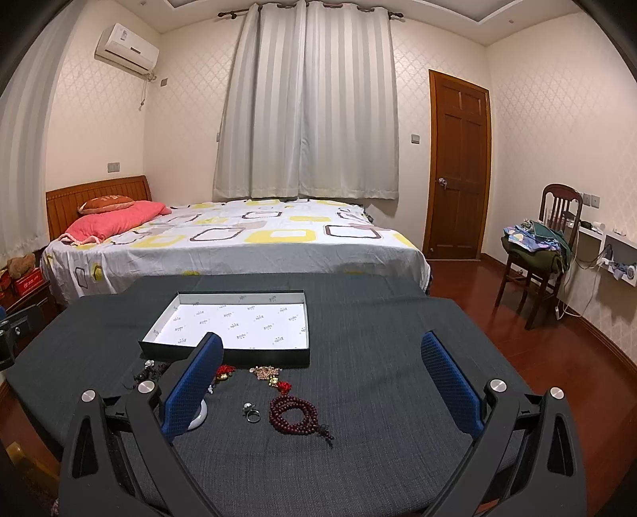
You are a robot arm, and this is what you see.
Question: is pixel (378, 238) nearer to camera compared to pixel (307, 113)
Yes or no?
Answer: Yes.

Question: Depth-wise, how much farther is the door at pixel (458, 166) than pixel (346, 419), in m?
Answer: ~1.80 m.

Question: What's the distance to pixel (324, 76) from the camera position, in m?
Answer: ~1.69 m.

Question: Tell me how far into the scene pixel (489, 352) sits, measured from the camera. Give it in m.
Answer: ~0.39 m.

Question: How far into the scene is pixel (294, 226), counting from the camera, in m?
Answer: ~1.06 m.

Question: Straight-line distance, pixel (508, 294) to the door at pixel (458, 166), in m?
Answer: ~1.36 m.

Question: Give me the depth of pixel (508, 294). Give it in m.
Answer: ~1.73 m.

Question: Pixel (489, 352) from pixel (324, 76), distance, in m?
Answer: ~2.30 m.

